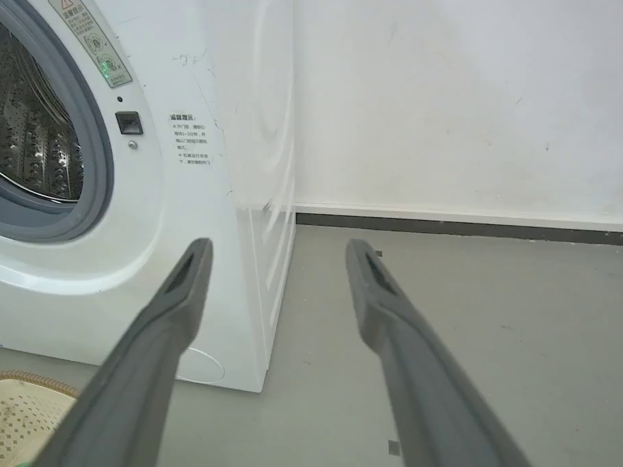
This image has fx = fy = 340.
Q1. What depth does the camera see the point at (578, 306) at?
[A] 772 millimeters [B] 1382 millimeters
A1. A

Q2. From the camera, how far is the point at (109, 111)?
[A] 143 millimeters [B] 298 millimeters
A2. B

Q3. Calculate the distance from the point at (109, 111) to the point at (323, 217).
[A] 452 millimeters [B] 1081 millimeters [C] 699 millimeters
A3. C

